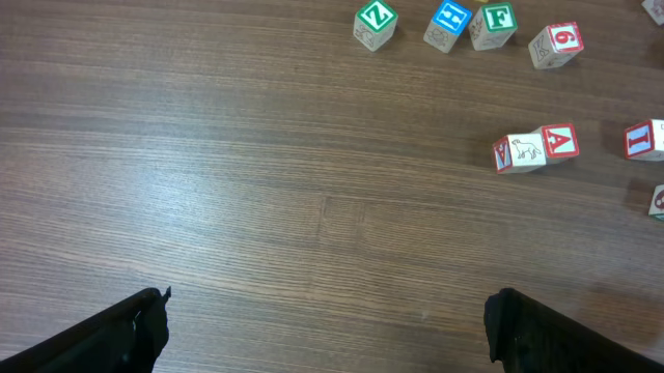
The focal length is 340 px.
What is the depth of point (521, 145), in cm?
29.0
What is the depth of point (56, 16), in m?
0.351
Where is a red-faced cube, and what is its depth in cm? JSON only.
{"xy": [644, 135], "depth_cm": 30.0}
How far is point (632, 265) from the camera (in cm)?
30.0
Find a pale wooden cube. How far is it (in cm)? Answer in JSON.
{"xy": [520, 156], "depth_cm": 28.9}
